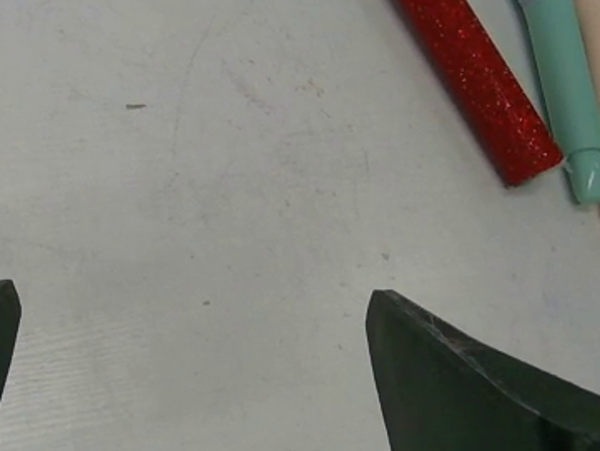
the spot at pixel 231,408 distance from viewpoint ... 355 mm
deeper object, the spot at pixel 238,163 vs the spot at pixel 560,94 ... the spot at pixel 560,94
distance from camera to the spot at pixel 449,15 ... 477 mm
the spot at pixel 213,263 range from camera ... 382 mm
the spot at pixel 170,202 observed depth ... 385 mm
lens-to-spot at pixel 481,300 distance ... 441 mm
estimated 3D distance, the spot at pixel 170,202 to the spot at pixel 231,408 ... 124 mm
